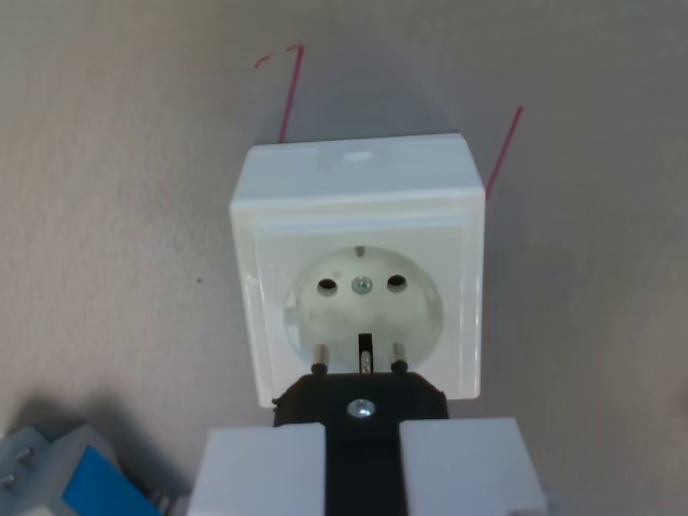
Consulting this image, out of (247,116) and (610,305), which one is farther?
(610,305)

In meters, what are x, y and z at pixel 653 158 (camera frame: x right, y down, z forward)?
(0.089, -0.031, 0.192)

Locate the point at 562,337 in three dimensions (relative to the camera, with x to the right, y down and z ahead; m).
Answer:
(0.072, 0.025, 0.220)

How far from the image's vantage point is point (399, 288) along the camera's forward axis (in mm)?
175

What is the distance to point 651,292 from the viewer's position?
0.212 meters

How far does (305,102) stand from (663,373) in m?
0.153

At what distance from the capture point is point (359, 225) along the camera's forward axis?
14.9 centimetres

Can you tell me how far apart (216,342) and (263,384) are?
5.8 cm

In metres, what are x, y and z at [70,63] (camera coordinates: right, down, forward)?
(-0.076, -0.055, 0.181)

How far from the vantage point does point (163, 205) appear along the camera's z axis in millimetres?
200

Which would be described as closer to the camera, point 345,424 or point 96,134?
point 345,424

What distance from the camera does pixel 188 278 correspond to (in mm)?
211

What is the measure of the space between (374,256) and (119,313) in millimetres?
99

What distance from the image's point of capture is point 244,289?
158 mm

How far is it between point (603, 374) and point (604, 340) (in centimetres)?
1.4

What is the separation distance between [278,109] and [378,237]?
0.197 ft

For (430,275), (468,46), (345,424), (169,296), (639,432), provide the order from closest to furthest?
(345,424)
(430,275)
(468,46)
(169,296)
(639,432)

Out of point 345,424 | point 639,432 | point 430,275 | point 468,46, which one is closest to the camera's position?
point 345,424

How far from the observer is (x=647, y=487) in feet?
0.822

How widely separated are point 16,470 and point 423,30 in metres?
0.192

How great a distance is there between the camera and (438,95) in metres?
0.184

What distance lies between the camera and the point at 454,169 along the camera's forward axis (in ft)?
0.522

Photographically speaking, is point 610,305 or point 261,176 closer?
point 261,176
